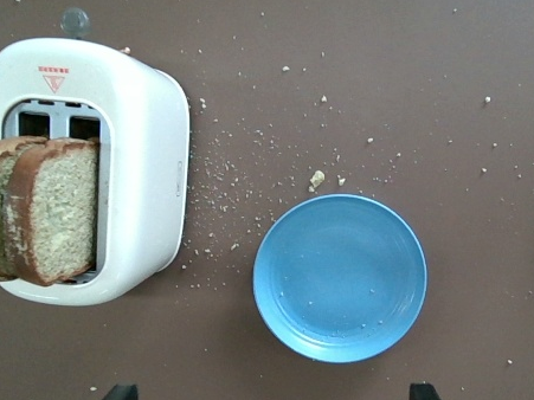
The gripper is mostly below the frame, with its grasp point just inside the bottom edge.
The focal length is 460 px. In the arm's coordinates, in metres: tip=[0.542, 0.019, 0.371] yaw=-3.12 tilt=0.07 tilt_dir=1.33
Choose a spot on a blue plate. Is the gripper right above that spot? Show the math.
Blue plate: at (341, 268)
Where the gripper would land: (301, 224)
Offset right in the picture ≈ 0.046 m
Offset up in the picture ≈ -0.054 m
Picture right, in the arm's axes = (cos(yaw), sin(yaw)) = (cos(-3.12), sin(-3.12)) = (-1.000, -0.022)
Picture up, in the arm's axes = (-sin(yaw), cos(yaw)) = (0.022, -1.000)
Move = offset right × picture right + offset up × picture up = 0.046 × (-1.000, -0.022) + (-0.054) × (0.022, -1.000) = (-0.047, 0.053) m
Target = tip + move = (0.542, 0.019) + (-0.047, 0.053) = (0.495, 0.072) m
Length of the move = √((-0.047)² + 0.053²) = 0.071 m
Lined up (within 0.02 m)? 0.071 ≥ 0.02, so no
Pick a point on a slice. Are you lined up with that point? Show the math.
Slice: at (52, 191)
Where the gripper would land: (301, 224)
Offset right in the picture ≈ -0.171 m
Offset up in the picture ≈ 0.061 m
Picture right, in the arm's axes = (cos(yaw), sin(yaw)) = (cos(-3.12), sin(-3.12)) = (-1.000, -0.022)
Picture up, in the arm's axes = (-sin(yaw), cos(yaw)) = (0.022, -1.000)
Move = offset right × picture right + offset up × picture up = -0.171 × (-1.000, -0.022) + 0.061 × (0.022, -1.000) = (0.172, -0.057) m
Target = tip + move = (0.542, 0.019) + (0.172, -0.057) = (0.714, -0.038) m
Length of the move = √(0.172² + (-0.057)²) = 0.181 m
Lined up (within 0.02 m)? 0.181 ≥ 0.02, so no
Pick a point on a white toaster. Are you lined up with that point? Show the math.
White toaster: at (55, 88)
Where the gripper would land: (301, 224)
Offset right in the picture ≈ -0.187 m
Offset up in the picture ≈ 0.138 m
Picture right, in the arm's axes = (cos(yaw), sin(yaw)) = (cos(-3.12), sin(-3.12)) = (-1.000, -0.022)
Picture up, in the arm's axes = (-sin(yaw), cos(yaw)) = (0.022, -1.000)
Move = offset right × picture right + offset up × picture up = -0.187 × (-1.000, -0.022) + 0.138 × (0.022, -1.000) = (0.190, -0.134) m
Target = tip + move = (0.542, 0.019) + (0.190, -0.134) = (0.732, -0.115) m
Length of the move = √(0.190² + (-0.134)²) = 0.232 m
Lined up (within 0.02 m)? 0.232 ≥ 0.02, so no
